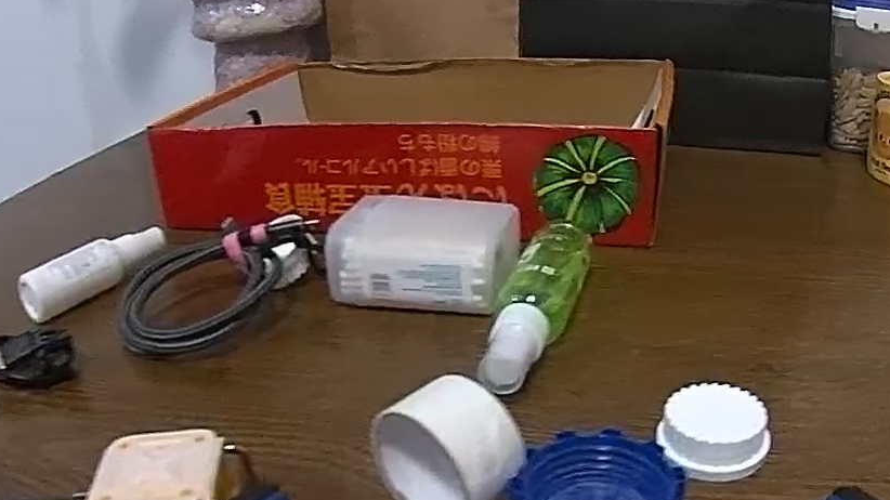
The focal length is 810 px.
Which way should a wrist camera swing, right or left, to re-center its view from the small white bottle near 79,275 to the white cap near 710,431?
right
Suppose the picture is drawn on a screen starting at its bottom row. Which shows up first, the small white bottle near 79,275 or the white cap near 710,431?
the white cap
With x set to the small white bottle near 79,275's center column, would img[:, x:] contain the white cap near 710,431's center?
yes
Looking from the bottom of the picture upward, is the white cap near 710,431 seen later than the small white bottle near 79,275?
no
